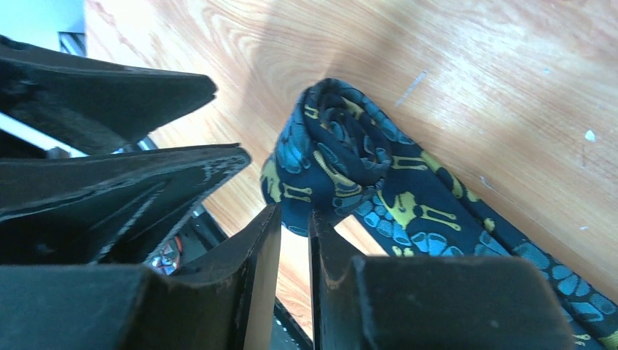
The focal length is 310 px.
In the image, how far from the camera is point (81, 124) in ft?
0.480

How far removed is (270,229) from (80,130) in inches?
4.31

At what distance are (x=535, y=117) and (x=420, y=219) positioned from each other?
6.5 centimetres

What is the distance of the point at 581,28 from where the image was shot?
0.353 ft

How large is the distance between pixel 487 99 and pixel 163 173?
0.445ft

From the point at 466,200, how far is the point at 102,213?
5.97 inches

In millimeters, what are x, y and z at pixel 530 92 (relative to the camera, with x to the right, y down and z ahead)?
(88, -31, 121)

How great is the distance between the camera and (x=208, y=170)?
132mm

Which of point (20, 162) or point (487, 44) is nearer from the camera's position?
point (20, 162)

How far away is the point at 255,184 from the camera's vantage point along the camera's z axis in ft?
0.827

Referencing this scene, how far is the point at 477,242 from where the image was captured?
0.138 meters

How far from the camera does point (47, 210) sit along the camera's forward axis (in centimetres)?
10.2

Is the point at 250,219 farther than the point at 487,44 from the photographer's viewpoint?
Yes

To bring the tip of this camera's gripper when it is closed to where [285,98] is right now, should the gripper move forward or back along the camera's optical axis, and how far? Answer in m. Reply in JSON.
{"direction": "forward", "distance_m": 0.056}

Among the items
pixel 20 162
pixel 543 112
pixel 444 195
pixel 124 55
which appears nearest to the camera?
pixel 20 162

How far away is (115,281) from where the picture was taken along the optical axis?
32mm

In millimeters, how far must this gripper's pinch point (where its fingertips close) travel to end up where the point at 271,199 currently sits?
18

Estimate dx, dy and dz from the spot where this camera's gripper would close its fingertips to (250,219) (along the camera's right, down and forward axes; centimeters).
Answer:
(-4.2, 2.2, 12.2)

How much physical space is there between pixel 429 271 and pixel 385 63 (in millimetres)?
142

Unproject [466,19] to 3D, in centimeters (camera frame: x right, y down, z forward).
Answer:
(6.7, -6.4, 12.8)

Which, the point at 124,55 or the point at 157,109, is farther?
the point at 124,55

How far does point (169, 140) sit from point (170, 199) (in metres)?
0.216

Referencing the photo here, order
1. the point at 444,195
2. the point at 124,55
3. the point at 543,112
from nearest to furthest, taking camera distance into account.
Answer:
the point at 543,112
the point at 444,195
the point at 124,55

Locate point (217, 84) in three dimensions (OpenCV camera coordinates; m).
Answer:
(-0.070, -0.070, 0.247)

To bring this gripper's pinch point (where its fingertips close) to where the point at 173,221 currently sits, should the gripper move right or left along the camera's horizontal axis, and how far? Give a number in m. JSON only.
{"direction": "left", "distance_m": 0.054}

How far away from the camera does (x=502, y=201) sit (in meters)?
0.139

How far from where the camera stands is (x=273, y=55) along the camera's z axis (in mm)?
201
